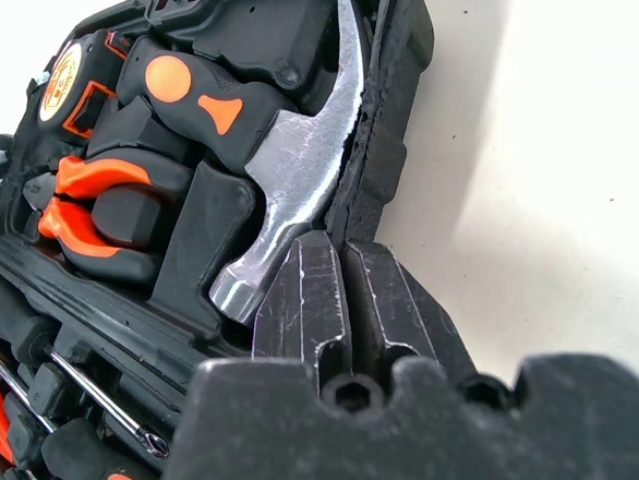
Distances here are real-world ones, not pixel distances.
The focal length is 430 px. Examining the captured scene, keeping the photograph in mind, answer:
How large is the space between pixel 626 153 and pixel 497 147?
0.099 feet

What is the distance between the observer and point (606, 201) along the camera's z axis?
107 mm

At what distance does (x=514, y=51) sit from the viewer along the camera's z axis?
5.09 inches

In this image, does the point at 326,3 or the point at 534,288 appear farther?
the point at 326,3

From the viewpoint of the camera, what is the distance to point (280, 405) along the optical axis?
0.048 m

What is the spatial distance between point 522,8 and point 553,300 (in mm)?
89

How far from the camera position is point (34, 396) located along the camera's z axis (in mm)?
170

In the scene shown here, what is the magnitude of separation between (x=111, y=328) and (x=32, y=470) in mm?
72

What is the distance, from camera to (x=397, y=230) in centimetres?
13.3

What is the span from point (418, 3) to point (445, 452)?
107 mm

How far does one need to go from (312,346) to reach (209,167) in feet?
0.330

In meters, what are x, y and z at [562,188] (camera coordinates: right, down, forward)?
(0.063, -0.013, 0.113)

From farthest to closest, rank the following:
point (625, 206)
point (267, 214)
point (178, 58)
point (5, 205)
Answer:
point (5, 205) > point (178, 58) > point (267, 214) > point (625, 206)

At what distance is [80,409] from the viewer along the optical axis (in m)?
0.164

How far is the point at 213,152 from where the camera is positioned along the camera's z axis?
153 millimetres

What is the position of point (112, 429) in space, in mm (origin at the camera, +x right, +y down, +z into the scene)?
(-72, 66, 149)

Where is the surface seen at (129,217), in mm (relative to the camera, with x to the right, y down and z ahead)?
(-76, -9, 171)

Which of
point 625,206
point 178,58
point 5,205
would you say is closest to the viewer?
point 625,206

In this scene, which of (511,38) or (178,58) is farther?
(178,58)

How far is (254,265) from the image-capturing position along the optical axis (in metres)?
0.127

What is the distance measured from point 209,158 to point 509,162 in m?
0.098

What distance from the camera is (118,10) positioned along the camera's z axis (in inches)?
8.32

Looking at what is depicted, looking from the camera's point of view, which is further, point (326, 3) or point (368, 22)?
point (326, 3)
